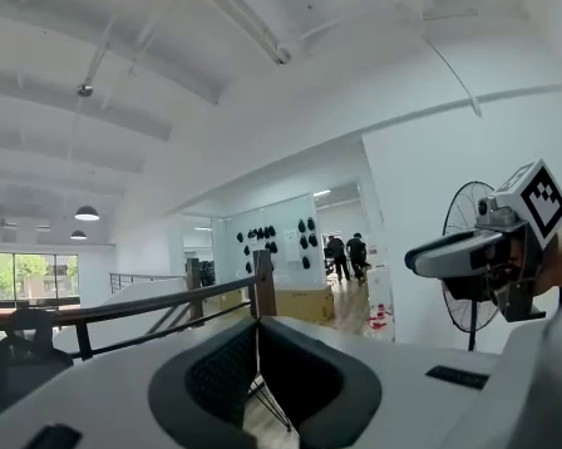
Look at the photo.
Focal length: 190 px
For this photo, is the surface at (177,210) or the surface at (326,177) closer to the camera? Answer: The surface at (177,210).
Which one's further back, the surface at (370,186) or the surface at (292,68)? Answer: The surface at (370,186).
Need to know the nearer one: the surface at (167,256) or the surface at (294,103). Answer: The surface at (294,103).
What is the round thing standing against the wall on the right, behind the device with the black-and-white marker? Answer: A standing fan
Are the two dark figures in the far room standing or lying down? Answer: Standing
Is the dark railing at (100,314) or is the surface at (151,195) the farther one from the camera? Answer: The surface at (151,195).
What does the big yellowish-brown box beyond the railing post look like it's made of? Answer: It looks like it's made of cardboard.
